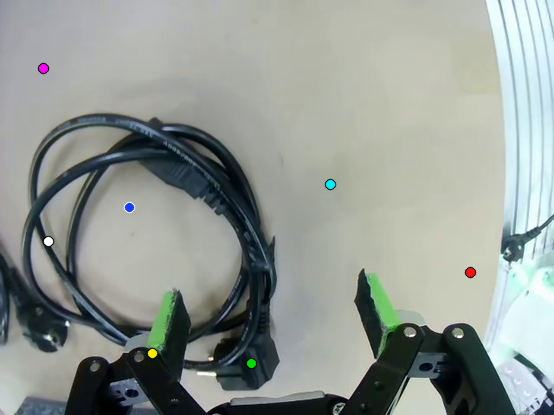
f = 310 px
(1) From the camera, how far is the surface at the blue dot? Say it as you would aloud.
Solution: seventeen centimetres
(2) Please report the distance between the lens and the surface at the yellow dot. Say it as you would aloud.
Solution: nine centimetres
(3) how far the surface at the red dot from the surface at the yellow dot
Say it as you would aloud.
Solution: twenty-two centimetres
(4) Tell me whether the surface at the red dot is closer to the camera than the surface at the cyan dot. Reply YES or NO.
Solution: NO
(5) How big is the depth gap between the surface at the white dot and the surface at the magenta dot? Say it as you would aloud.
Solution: three centimetres
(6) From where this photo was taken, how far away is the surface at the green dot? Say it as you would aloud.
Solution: eighteen centimetres
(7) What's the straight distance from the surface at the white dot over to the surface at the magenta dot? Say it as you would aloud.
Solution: eleven centimetres
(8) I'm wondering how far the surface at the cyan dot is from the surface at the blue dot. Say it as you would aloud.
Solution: twelve centimetres
